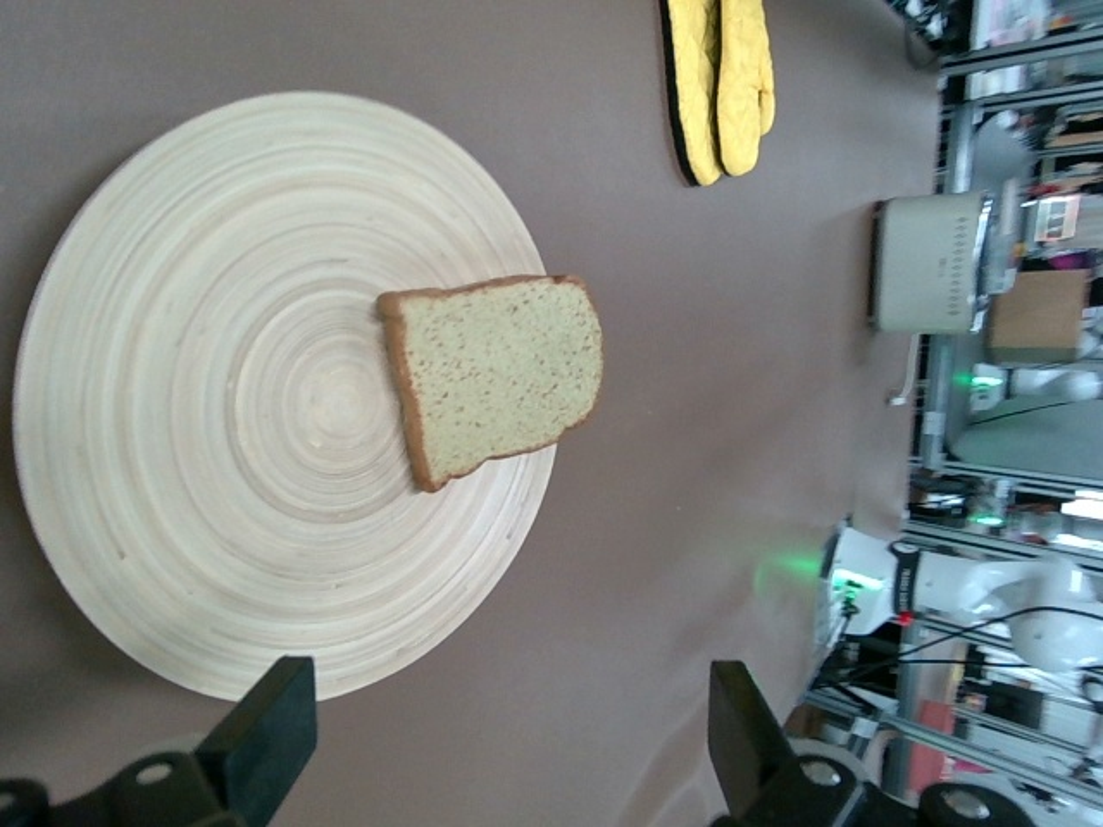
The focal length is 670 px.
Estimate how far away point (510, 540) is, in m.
0.44
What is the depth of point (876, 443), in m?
1.46
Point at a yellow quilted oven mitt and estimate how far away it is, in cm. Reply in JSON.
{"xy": [745, 87], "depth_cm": 63.6}
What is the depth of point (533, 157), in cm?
47.5
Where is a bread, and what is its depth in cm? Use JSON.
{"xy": [495, 360], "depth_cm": 40.4}
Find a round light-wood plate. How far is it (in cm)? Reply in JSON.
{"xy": [228, 509], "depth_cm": 31.5}
